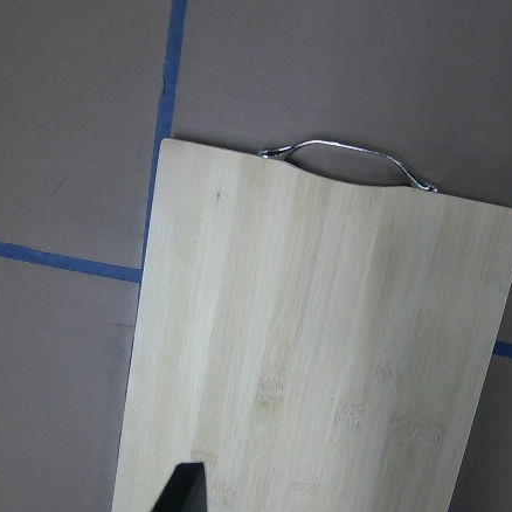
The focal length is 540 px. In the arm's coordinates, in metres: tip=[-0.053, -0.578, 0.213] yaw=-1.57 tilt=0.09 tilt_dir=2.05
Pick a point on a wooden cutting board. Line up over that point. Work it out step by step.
Wooden cutting board: pixel (319, 315)
Going straight down, the gripper lands at: (368, 321)
Offset right in the image ~ -0.033 m
Offset up in the image ~ 0.005 m
Image right, in the arm's axes = (cos(yaw), sin(yaw)) = (cos(-1.57), sin(-1.57)) = (0.001, -1.000)
Image up, in the arm's axes = (-sin(yaw), cos(yaw)) = (1.000, 0.001)
Move = offset right * image right + offset up * image up = -0.033 * (0.001, -1.000) + 0.005 * (1.000, 0.001) = (0.005, 0.033) m
New position = tip + move = (-0.053, -0.578) + (0.005, 0.033) = (-0.048, -0.545) m
Distance to move = sqrt(0.005**2 + 0.033**2) = 0.033 m
Lined up before the move (within 0.02 m)? 0.033 >= 0.02, so no
